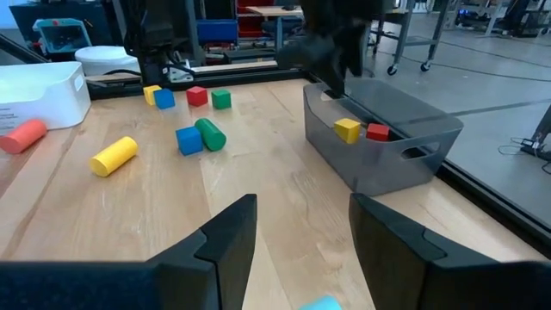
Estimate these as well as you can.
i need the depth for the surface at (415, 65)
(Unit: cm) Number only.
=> 390.3
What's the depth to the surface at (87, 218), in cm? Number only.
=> 30.7
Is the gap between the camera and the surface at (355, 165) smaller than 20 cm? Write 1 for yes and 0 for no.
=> 0
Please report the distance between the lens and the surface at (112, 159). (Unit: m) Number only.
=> 0.368
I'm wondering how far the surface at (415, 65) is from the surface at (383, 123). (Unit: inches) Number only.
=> 159.9
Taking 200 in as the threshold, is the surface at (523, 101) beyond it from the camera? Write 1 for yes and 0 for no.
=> 0
